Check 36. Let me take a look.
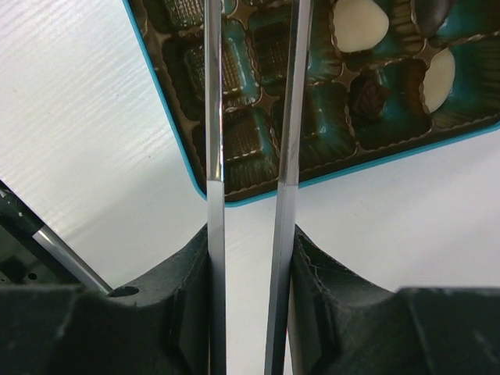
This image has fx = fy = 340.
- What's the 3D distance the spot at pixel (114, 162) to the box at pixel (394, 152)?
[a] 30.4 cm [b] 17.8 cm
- b
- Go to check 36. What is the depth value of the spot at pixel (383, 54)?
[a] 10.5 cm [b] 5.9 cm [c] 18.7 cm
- c
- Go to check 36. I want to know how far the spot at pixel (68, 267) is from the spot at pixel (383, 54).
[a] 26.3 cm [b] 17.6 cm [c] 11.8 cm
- a
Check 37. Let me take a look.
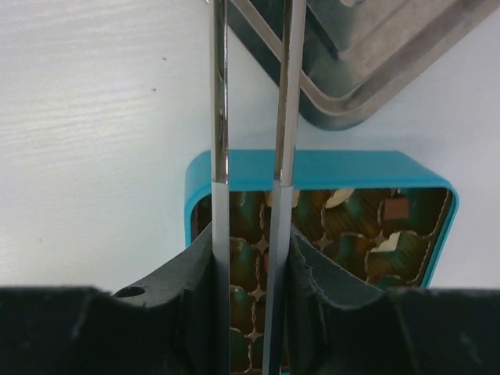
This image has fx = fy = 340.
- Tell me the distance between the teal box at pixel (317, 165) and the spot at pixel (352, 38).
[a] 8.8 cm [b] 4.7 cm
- a
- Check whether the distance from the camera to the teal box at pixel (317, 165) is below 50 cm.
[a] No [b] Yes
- b
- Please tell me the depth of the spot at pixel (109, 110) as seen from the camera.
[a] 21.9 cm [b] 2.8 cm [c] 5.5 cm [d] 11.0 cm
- a
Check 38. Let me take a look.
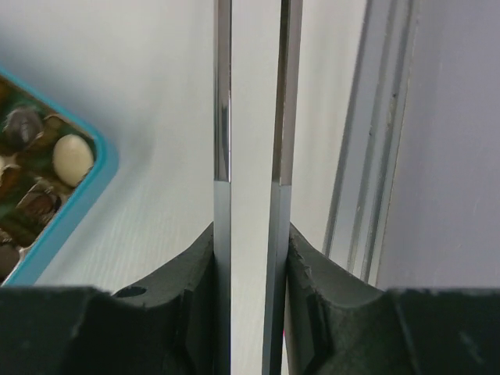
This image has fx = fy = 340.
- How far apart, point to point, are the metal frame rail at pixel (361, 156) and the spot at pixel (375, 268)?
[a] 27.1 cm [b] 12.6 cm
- b
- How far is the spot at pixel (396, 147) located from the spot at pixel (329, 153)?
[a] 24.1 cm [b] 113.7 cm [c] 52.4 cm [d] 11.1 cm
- d
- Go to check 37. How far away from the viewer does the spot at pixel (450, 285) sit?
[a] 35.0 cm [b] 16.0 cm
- a
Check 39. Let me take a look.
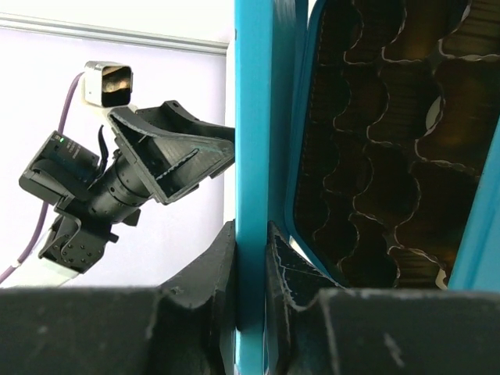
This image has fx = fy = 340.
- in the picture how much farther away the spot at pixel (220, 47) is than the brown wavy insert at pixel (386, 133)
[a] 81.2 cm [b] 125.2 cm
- a
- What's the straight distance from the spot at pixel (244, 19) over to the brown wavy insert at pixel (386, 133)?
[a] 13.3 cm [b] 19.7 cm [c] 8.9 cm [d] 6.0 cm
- a
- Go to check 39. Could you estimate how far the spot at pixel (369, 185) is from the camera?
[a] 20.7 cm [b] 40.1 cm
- a
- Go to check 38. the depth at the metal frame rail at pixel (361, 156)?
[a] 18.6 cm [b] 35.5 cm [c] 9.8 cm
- b
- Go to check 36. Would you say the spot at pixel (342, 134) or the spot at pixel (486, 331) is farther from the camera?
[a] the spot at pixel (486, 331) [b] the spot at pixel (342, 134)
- b
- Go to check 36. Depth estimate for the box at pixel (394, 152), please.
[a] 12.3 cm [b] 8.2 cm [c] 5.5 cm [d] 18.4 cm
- d
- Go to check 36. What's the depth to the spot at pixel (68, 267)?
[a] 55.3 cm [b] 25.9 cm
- b
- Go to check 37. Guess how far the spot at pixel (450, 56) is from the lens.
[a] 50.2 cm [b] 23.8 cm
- b
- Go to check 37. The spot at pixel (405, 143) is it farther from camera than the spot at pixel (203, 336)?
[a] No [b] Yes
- b
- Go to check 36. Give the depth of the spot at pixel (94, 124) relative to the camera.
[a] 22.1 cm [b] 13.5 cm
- a
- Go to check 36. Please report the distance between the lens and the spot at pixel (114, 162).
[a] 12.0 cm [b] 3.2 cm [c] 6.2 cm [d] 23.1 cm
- d
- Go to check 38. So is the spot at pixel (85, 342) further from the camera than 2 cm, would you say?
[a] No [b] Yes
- b
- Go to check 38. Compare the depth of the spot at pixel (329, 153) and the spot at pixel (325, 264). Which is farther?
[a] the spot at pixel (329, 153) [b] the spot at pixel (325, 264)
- a
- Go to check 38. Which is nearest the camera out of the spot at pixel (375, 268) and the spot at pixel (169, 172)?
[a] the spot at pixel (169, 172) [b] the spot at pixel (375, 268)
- a
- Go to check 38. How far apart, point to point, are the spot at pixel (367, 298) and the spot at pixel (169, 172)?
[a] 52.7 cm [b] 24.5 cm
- b
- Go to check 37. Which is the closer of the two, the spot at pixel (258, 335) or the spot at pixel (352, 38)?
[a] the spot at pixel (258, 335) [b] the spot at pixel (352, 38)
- b
